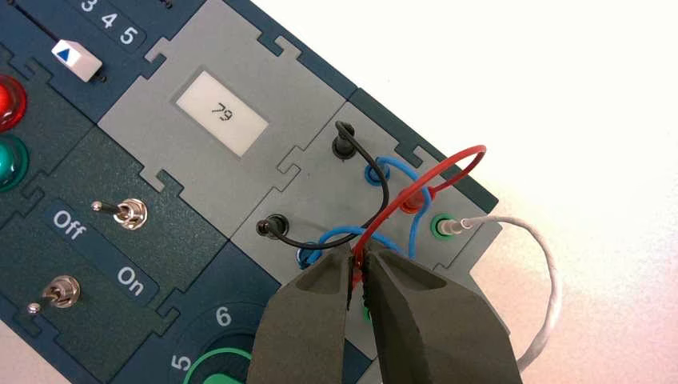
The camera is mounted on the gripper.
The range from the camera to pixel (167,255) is 180mm.
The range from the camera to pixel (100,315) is 177mm.
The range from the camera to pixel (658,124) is 194mm.
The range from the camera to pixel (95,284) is 178mm.
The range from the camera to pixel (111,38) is 189mm.
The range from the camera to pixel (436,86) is 193mm.
